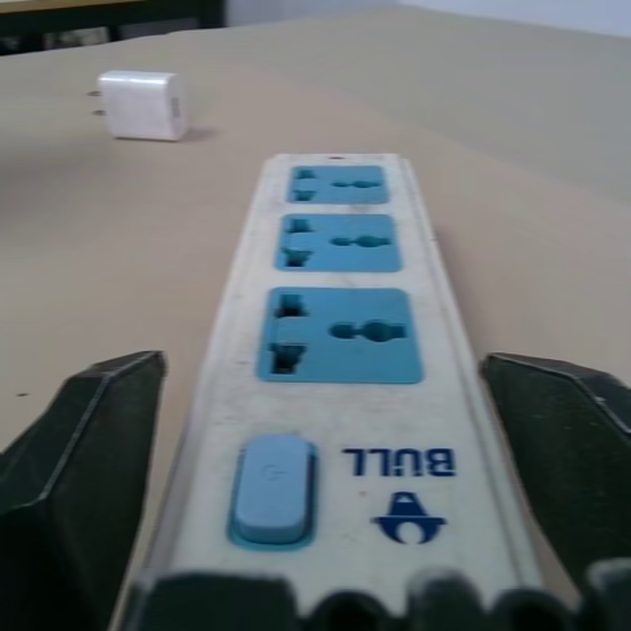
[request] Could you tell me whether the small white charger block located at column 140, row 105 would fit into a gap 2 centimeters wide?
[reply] no
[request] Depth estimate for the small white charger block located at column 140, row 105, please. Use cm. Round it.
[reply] approx. 29 centimeters
